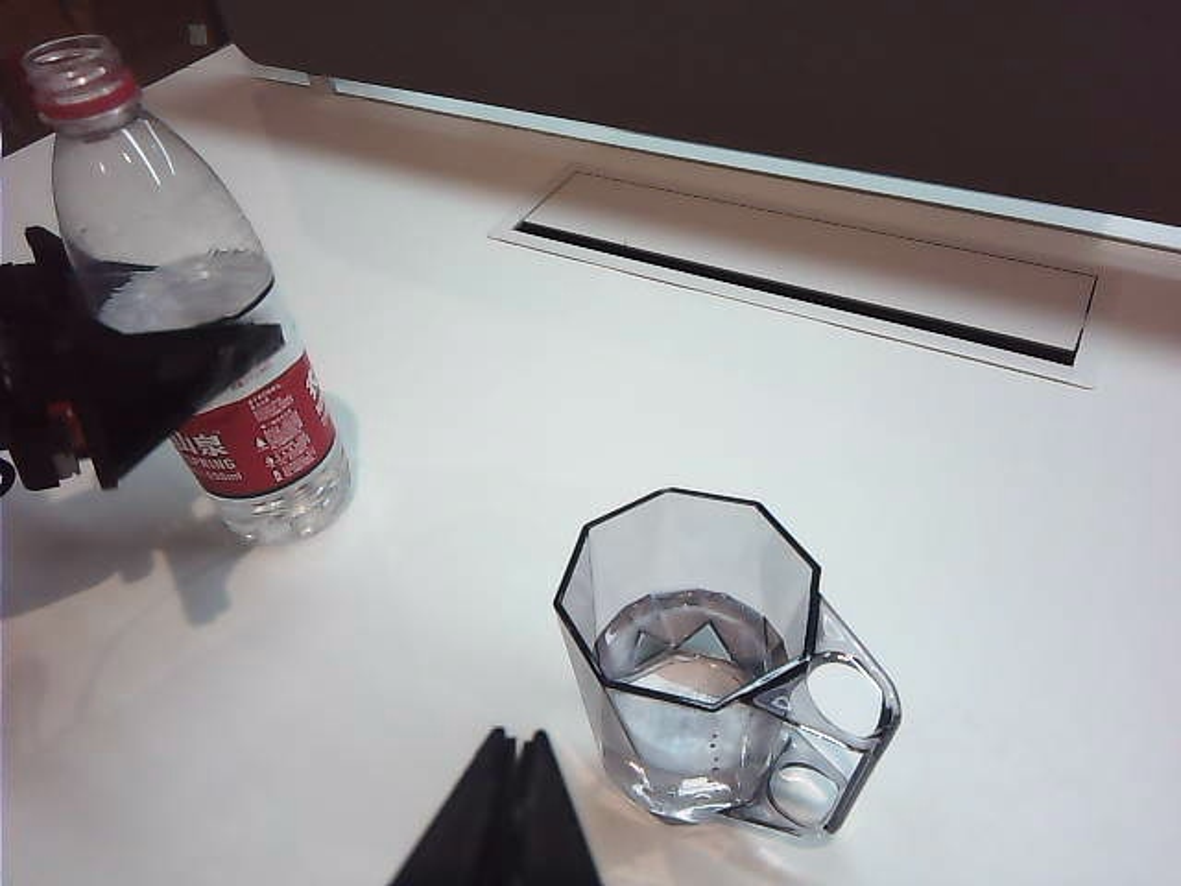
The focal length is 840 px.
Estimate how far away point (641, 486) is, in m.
0.425
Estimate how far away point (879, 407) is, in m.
0.454
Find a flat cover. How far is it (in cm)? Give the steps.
Position in the image: (812, 268)
Edges: (535, 203), (1083, 330)
Size in the image = sqrt((1083 - 535)**2 + (330 - 203)**2) = 563 px
Actual size ~ 37.8 cm
Depth = focal length * actual size / size in the image = 840 * 37.8 / 563 = 56.4 cm
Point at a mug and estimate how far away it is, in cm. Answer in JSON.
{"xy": [692, 646], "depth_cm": 33.6}
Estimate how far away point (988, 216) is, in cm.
57.6
